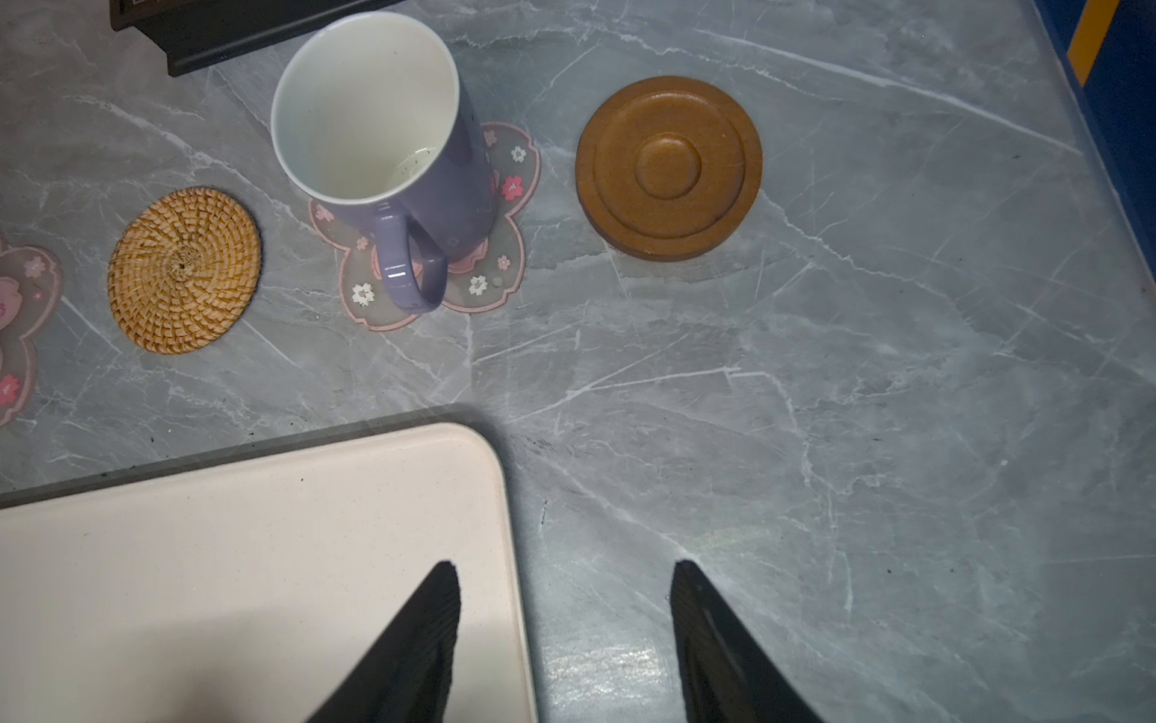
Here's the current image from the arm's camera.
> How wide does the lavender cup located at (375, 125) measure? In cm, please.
7.7
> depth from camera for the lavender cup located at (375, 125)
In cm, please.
22.6
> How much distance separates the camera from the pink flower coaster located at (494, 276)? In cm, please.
25.1
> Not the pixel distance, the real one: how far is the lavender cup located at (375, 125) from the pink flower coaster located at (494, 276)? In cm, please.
10.0
